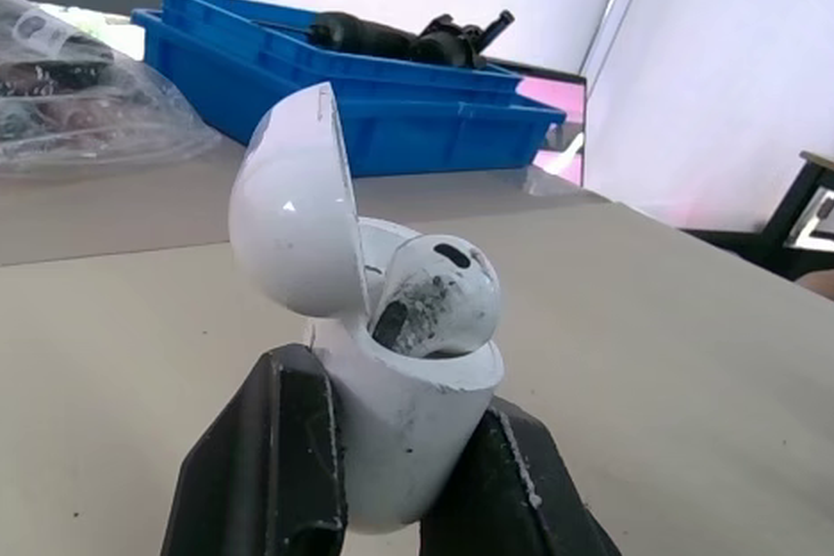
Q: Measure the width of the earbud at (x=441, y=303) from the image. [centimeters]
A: 1.2 centimeters
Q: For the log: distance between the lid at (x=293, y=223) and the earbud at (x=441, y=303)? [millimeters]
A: 17 millimeters
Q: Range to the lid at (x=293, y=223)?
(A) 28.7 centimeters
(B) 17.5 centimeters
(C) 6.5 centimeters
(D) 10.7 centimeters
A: (C)
